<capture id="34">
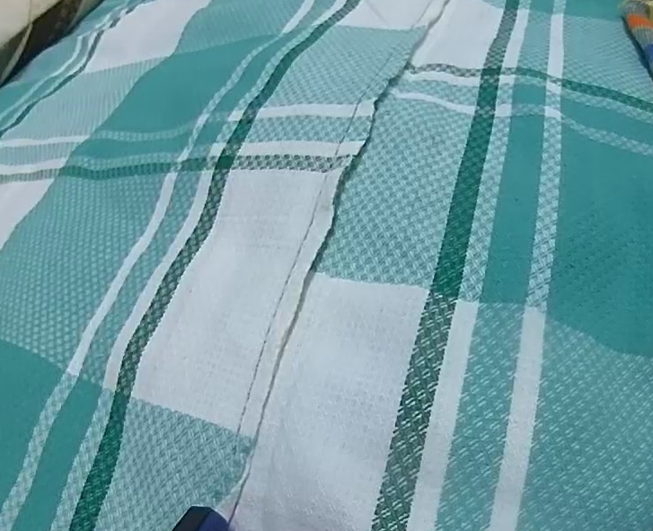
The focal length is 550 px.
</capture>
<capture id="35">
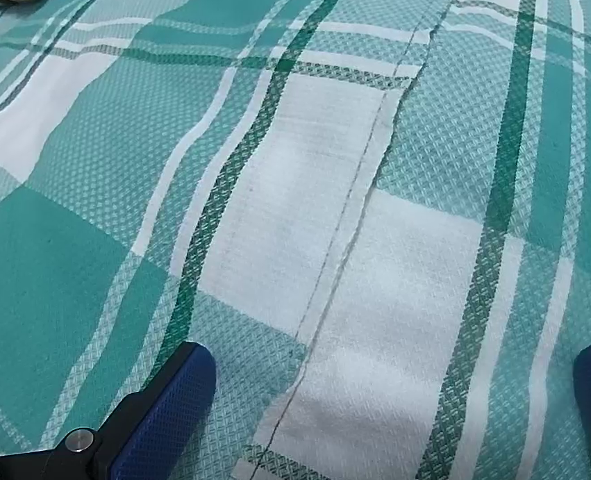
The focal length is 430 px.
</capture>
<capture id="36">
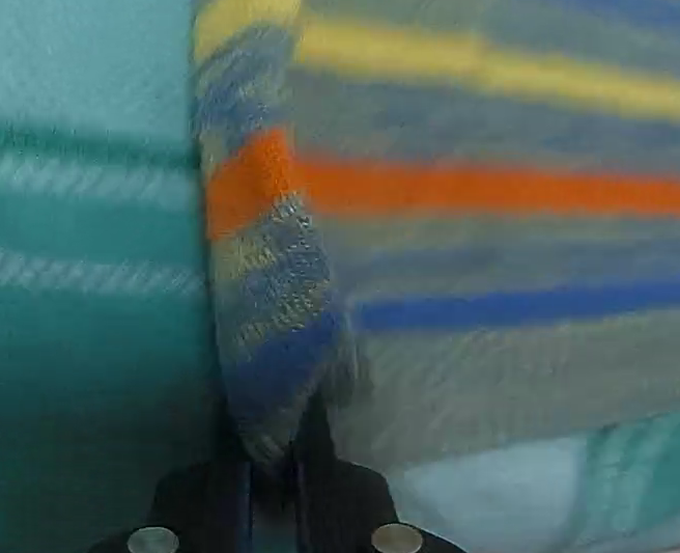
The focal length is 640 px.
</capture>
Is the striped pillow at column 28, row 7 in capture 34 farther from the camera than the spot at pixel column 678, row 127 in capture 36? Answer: Yes
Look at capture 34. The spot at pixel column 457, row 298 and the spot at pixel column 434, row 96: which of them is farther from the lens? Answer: spot at pixel column 434, row 96
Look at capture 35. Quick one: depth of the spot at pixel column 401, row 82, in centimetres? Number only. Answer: 12.3
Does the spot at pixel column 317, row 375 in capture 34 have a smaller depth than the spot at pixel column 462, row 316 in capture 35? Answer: No
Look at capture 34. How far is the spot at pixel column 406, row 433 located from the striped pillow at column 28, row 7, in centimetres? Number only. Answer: 38.4
